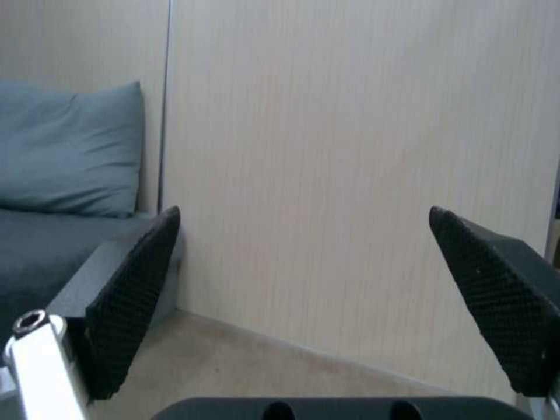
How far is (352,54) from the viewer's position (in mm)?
916

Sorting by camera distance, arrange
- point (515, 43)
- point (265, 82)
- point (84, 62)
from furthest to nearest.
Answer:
point (84, 62), point (265, 82), point (515, 43)

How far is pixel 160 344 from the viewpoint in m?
1.01

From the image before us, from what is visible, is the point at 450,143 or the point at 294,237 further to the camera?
the point at 294,237

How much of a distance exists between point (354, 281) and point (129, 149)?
0.95 m

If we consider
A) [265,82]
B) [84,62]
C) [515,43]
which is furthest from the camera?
[84,62]

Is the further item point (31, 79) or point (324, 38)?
point (31, 79)

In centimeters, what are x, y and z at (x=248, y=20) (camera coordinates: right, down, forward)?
(-11.9, -51.3, 101.1)

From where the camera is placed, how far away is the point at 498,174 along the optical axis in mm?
827

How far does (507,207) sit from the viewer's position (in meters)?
0.83

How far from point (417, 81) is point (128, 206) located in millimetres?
1061

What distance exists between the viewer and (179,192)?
3.889 ft

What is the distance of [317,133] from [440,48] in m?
0.41

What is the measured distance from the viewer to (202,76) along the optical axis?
1.09 meters

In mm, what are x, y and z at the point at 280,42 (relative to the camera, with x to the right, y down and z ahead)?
(-2, -439, 984)

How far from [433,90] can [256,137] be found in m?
0.59

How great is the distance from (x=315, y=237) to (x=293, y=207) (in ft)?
0.37

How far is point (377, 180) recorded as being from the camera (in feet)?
3.07

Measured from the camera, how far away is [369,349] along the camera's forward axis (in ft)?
3.30

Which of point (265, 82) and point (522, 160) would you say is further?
point (265, 82)

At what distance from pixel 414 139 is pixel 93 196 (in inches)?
43.49

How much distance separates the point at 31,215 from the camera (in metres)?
0.91

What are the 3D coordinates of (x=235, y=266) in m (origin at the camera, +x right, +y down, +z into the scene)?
(-0.182, 0.168, 1.141)
